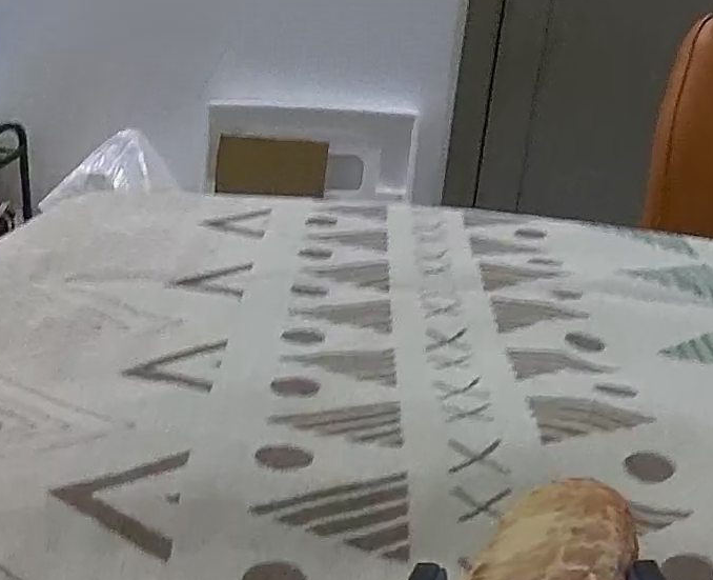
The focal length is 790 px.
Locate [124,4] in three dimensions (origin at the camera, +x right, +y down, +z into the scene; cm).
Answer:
(-54.0, -63.5, 162.0)

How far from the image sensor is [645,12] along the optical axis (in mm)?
1519

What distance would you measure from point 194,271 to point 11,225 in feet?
5.13

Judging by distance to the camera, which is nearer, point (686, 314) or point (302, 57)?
point (686, 314)

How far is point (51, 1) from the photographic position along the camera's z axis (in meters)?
1.62

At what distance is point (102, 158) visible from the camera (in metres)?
1.57

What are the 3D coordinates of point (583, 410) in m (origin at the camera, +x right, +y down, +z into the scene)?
(0.085, 0.045, 0.285)

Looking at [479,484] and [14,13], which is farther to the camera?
[14,13]

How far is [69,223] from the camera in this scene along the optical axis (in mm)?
466

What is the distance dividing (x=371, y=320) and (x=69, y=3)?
1586mm

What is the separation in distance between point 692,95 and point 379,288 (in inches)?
16.86

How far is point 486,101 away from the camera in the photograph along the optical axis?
5.363 ft

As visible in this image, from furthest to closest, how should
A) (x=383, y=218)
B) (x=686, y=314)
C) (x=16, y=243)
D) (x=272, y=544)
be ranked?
(x=383, y=218) → (x=16, y=243) → (x=686, y=314) → (x=272, y=544)

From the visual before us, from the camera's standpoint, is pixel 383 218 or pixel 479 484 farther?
pixel 383 218

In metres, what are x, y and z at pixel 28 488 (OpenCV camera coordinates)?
(-0.110, 0.060, 0.236)

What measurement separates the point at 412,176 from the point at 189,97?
532 mm

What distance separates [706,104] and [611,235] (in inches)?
10.50

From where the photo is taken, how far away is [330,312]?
0.36 metres

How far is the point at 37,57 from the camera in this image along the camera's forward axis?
167.7 centimetres

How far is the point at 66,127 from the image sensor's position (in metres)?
1.74

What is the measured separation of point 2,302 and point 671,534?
0.32 metres

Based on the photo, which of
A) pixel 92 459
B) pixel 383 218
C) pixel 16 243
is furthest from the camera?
pixel 383 218

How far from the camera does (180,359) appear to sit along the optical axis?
1.041 ft
